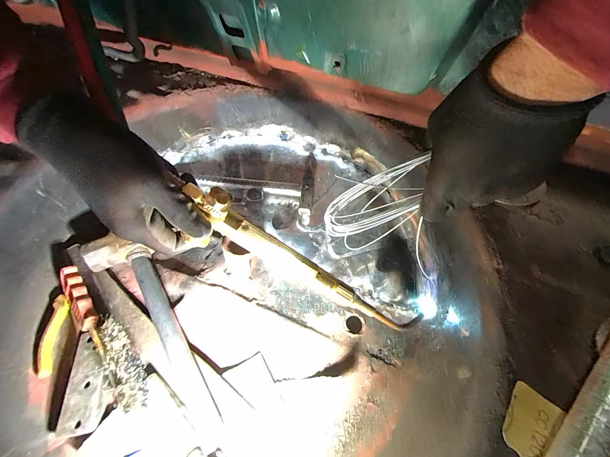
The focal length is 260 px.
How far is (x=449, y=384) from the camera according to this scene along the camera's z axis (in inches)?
11.00

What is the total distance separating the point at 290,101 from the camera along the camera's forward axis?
47.2 centimetres

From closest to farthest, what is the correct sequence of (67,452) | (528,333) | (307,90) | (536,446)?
(536,446) → (528,333) → (67,452) → (307,90)

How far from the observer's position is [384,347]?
14.82 inches

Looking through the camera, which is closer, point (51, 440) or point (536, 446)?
point (536, 446)

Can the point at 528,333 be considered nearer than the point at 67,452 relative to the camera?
Yes

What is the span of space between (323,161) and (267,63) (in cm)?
19.4

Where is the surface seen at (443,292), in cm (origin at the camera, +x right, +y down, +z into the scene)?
(19.1, 8.8, 36.3)

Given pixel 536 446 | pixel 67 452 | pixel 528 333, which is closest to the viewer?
pixel 536 446

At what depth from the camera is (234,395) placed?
0.334m

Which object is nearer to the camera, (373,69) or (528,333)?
(528,333)

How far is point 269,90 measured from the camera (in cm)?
46.4

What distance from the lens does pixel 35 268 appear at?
0.387 m

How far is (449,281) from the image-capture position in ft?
1.162

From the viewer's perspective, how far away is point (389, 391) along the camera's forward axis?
341mm

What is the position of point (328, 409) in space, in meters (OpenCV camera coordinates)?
(0.030, 0.232, 0.337)

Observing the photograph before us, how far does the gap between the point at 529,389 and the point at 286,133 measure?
1.668 feet

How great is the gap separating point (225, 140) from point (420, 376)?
1.715ft

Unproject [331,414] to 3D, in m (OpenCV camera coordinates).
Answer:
(0.033, 0.236, 0.334)

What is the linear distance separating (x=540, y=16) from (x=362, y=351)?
0.372m

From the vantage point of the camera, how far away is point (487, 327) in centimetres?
26.1

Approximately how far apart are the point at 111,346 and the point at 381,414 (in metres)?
0.341

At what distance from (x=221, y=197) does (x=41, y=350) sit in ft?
1.170
